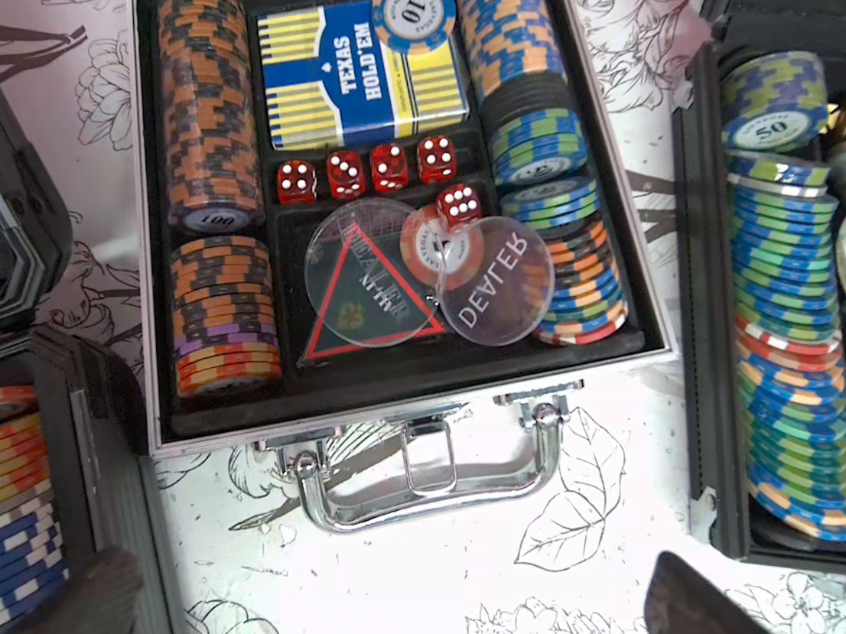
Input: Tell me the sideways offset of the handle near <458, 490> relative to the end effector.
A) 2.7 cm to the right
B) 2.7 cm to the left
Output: A) 2.7 cm to the right
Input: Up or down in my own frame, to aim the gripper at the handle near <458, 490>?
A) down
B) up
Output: A) down
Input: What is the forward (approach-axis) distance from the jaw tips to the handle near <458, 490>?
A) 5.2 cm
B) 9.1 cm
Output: B) 9.1 cm
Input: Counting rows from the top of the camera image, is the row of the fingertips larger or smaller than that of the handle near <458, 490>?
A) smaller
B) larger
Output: B) larger
